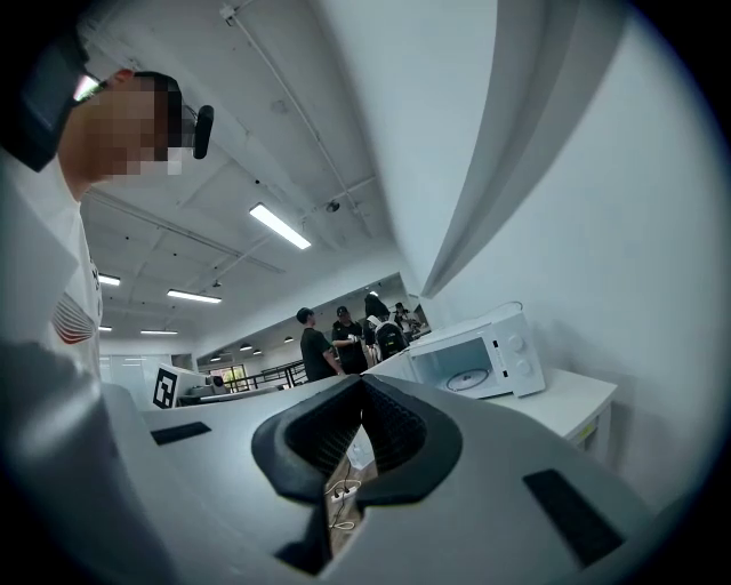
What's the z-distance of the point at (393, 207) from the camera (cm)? 205.1
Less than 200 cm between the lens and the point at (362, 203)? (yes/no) No.
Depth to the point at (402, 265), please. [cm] 363.4
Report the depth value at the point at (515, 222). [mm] 521
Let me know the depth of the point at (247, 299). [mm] 4347
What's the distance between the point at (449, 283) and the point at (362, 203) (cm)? 193.2
